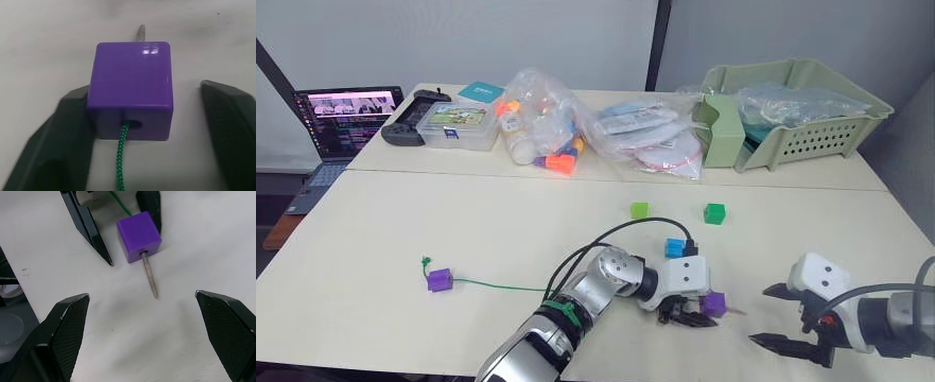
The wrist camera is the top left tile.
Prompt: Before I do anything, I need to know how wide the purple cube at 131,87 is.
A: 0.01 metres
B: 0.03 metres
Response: B

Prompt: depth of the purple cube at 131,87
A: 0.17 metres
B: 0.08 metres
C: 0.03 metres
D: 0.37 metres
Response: B

